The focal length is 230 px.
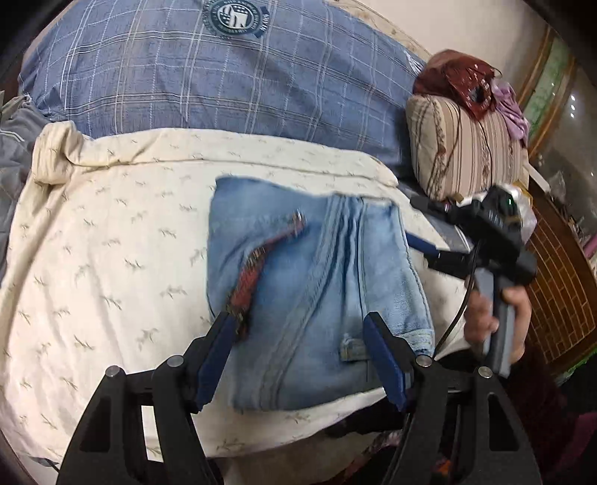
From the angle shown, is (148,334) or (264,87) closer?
(148,334)

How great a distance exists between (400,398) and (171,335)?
0.611 ft

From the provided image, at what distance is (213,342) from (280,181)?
12.86 inches

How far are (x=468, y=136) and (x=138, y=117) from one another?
830 mm

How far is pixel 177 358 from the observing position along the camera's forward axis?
72mm

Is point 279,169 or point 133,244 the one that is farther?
point 279,169

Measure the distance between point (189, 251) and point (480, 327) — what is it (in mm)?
328

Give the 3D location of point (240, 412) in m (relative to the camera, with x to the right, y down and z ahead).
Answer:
(-0.049, 0.135, 0.161)

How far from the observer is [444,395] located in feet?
0.17

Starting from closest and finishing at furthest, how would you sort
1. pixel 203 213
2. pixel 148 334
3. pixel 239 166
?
pixel 148 334
pixel 203 213
pixel 239 166

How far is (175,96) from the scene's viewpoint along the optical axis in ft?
1.07

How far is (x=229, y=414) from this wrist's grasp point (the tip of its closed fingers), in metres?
0.12

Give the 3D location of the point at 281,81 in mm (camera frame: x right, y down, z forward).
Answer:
(-35, -390, 402)

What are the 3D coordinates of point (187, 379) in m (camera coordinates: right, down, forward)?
(-0.039, 0.044, 0.066)

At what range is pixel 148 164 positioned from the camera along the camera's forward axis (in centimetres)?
30.4

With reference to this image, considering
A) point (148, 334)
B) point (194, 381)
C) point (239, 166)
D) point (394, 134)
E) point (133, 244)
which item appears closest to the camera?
point (194, 381)

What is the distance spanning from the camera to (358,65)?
433 millimetres

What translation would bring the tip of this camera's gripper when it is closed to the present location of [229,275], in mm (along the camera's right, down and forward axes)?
(-60, -18, 65)

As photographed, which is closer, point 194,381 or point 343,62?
point 194,381

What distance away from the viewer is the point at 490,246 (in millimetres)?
180

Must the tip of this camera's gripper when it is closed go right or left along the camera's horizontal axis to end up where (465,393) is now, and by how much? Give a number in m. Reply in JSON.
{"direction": "right", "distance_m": 0.062}

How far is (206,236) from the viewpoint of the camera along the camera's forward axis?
0.25 meters

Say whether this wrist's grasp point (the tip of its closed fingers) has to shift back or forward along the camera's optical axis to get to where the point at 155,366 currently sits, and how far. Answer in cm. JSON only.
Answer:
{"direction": "forward", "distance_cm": 2.1}

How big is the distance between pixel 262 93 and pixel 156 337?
49.0cm

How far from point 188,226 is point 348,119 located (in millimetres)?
493

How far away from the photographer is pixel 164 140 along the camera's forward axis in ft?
1.12

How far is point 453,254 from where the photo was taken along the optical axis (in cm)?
24.6
